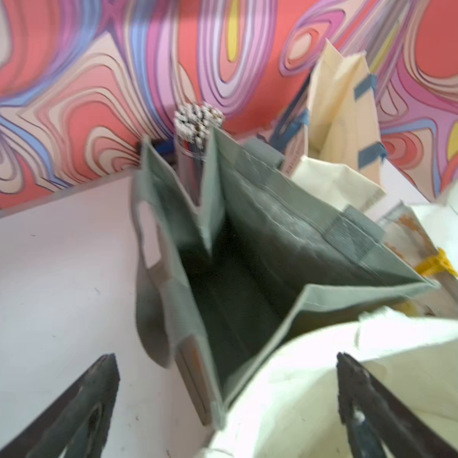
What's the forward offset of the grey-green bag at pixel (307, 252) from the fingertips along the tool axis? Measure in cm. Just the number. 18
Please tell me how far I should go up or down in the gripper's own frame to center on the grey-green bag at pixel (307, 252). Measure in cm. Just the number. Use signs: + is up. -6
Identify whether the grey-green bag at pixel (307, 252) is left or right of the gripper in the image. right
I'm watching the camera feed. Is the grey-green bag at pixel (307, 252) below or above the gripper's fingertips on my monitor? above
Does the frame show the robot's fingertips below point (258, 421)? no
